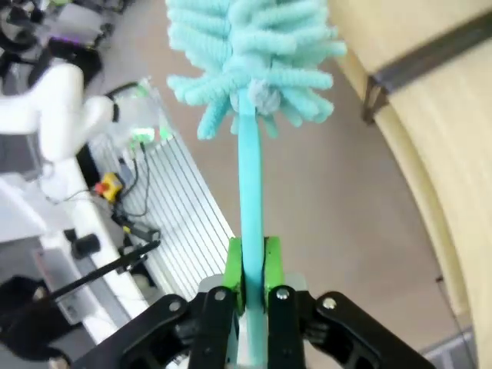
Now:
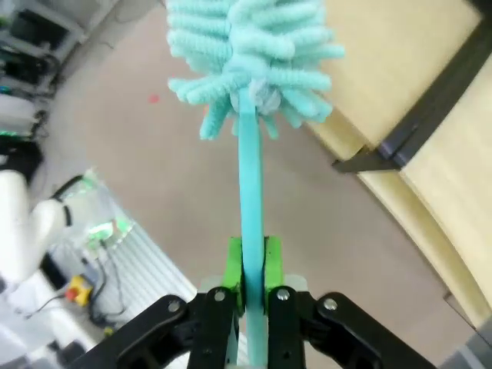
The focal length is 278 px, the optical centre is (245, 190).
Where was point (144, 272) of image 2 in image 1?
[174, 180]
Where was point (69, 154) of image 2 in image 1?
[128, 68]
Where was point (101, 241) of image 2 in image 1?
[141, 143]
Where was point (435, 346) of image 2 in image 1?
[415, 327]
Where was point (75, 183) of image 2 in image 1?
[129, 88]
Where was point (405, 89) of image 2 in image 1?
[410, 39]
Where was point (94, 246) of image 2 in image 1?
[134, 147]
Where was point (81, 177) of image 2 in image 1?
[136, 84]
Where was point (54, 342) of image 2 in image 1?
[73, 230]
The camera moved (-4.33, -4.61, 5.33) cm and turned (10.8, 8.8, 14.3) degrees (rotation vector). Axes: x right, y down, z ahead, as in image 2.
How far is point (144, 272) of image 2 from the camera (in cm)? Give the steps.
In image 1: (174, 180)
Lens distortion: too large to triangulate
Depth ≈ 79.1 cm
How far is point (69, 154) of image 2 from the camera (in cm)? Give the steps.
In image 1: (128, 68)
Lens distortion: too large to triangulate
Depth ≈ 171.0 cm
